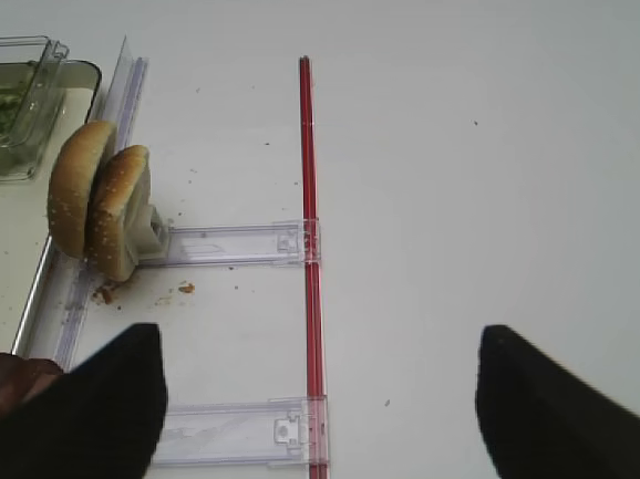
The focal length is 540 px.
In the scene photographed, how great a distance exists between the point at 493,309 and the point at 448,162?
0.141 metres

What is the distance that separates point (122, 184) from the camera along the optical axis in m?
0.336

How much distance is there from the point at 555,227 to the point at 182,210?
0.960ft

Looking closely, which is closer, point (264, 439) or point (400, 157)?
point (264, 439)

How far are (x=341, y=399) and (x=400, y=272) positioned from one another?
10.3cm

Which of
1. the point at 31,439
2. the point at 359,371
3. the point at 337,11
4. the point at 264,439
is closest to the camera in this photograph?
the point at 31,439

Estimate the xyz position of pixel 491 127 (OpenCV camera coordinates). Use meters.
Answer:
(0.154, -0.101, 0.485)

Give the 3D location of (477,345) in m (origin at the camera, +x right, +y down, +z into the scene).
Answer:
(0.105, 0.071, 0.365)

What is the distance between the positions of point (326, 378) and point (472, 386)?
3.66 inches

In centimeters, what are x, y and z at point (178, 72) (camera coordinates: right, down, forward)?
(-14.0, -16.6, 53.1)

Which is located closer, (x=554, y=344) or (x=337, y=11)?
(x=554, y=344)

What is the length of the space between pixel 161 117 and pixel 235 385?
0.877ft

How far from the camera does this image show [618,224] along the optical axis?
1.384 ft

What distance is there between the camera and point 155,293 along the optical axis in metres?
0.388

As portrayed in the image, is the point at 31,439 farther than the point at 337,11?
No

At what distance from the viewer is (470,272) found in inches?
15.63

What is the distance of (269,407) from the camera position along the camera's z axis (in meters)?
0.341

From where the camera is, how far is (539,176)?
45.0cm

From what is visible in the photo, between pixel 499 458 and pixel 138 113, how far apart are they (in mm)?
467

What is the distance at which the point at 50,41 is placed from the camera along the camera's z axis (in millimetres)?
478

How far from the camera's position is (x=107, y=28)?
1.887ft

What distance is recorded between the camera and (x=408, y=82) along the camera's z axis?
0.522m

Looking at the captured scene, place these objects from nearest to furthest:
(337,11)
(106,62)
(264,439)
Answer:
(264,439) < (106,62) < (337,11)
